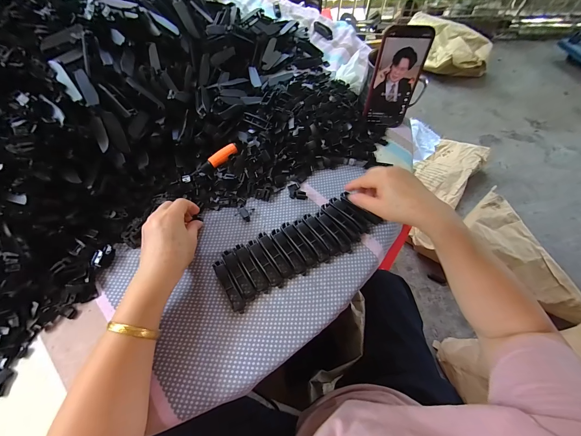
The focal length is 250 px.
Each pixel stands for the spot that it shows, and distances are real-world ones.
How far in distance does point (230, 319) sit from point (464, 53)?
2.415 meters

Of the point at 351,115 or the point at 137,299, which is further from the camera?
the point at 351,115

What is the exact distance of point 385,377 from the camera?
517 millimetres

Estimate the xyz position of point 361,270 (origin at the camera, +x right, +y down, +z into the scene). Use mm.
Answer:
(100, 74, 351)

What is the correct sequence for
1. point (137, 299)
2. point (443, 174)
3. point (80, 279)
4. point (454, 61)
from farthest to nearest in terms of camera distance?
point (454, 61), point (443, 174), point (80, 279), point (137, 299)

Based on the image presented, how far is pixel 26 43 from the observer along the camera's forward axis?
1.213 feet

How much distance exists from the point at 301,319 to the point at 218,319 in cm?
10.7

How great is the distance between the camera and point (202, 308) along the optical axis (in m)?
0.326

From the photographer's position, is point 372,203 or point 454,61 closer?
point 372,203

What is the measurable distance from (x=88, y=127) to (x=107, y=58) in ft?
0.391

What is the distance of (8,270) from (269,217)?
0.330 m

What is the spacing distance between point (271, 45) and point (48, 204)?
1.704 ft

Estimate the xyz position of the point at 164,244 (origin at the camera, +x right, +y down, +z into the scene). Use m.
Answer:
(-0.149, 0.031, 0.293)

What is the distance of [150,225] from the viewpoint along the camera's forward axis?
307mm

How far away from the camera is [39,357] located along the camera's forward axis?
0.992 feet

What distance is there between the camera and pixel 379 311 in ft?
1.861

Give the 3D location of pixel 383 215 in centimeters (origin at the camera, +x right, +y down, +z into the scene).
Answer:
(12.2, -0.3, 32.5)

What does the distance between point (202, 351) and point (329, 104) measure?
438 millimetres

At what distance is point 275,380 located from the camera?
2.615ft

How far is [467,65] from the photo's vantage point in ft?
5.999

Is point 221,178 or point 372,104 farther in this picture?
point 372,104

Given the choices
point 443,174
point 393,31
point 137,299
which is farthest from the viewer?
point 443,174

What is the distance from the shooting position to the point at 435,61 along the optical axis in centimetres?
196.6
